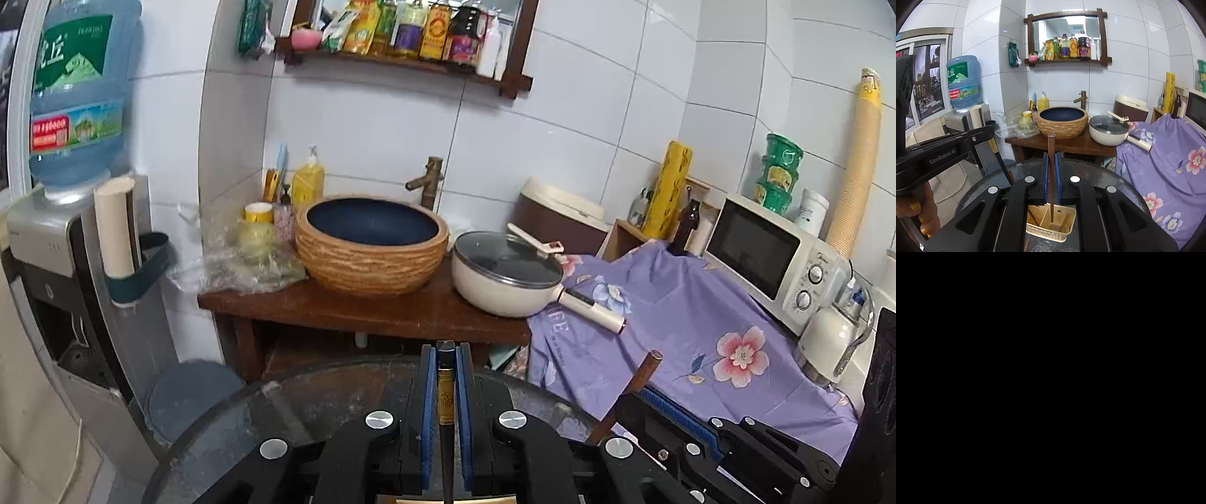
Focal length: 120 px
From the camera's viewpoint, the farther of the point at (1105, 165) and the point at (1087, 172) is the point at (1105, 165).
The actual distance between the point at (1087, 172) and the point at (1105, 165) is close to 0.28 metres.
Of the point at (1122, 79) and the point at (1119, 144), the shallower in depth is the point at (1119, 144).
